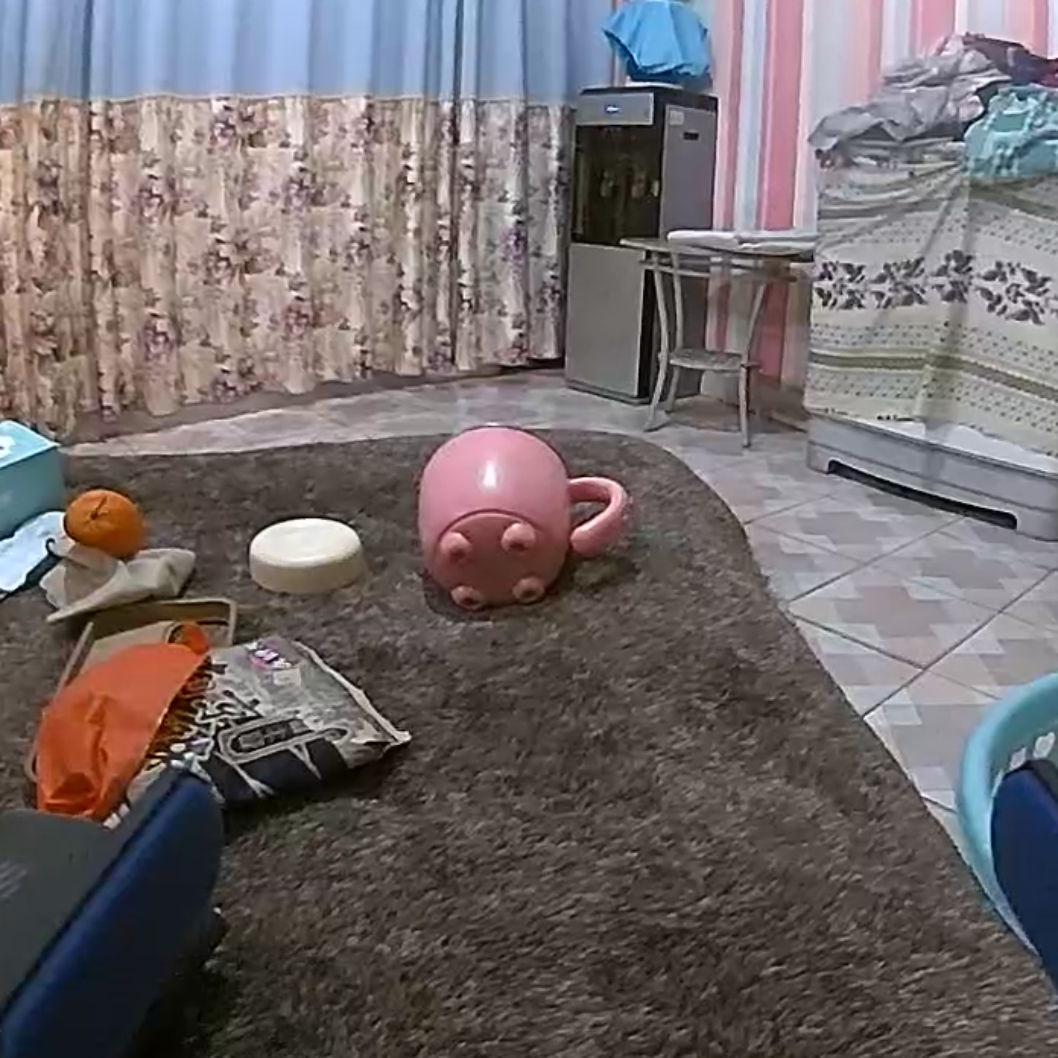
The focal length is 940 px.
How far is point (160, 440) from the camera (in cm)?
242.5
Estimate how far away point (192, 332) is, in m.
2.544
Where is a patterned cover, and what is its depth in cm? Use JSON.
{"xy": [964, 318], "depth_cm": 200.4}
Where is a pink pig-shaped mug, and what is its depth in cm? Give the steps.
Location: (508, 523)
Edges: (455, 604), (552, 448)
Span in the image = sqrt((552 - 455)^2 + (604 - 448)^2) = 184 px
Actual span: about 9.2 cm
Depth = focal length * actual span / span in the image = 940 * 9.2 / 184 = 47.0 cm
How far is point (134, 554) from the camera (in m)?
0.440
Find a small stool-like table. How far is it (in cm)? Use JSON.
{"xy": [707, 361], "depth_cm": 282.9}
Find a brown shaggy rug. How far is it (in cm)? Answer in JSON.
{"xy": [599, 1017], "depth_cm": 22.2}
